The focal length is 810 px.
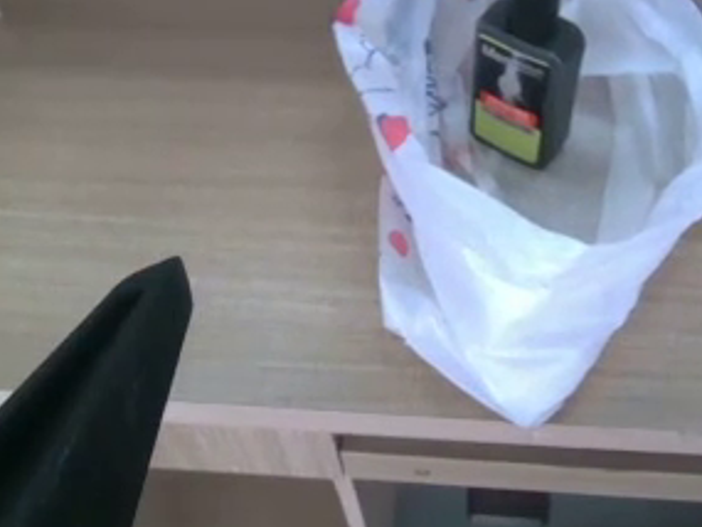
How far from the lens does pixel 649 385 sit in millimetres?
450

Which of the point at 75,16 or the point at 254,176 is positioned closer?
the point at 254,176

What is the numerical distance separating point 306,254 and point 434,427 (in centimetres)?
13.9

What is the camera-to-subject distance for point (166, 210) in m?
0.551

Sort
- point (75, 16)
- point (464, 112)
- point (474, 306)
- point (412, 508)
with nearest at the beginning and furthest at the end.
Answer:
point (474, 306)
point (464, 112)
point (75, 16)
point (412, 508)

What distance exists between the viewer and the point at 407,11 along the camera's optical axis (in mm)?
552

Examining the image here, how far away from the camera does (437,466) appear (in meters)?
0.545

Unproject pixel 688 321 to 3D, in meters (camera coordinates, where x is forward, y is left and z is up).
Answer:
(0.476, -0.202, -0.035)

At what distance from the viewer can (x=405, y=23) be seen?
1.808ft

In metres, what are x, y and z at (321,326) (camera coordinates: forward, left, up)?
(0.488, 0.017, -0.038)

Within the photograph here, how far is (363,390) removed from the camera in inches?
18.07

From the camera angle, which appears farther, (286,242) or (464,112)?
(464,112)

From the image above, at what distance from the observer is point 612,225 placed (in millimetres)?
512

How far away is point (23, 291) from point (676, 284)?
1.311ft

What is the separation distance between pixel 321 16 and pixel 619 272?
0.372 m

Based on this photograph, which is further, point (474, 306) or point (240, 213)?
point (240, 213)

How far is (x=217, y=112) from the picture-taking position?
0.605m

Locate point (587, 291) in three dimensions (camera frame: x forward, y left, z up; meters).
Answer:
(0.383, -0.112, -0.014)

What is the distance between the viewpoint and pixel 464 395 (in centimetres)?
45.3

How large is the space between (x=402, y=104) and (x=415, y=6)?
5.26 inches

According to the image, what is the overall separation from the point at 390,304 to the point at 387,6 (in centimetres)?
20.4

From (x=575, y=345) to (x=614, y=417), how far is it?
0.206 ft

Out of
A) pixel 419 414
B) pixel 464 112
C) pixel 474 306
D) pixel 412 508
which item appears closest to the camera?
pixel 474 306
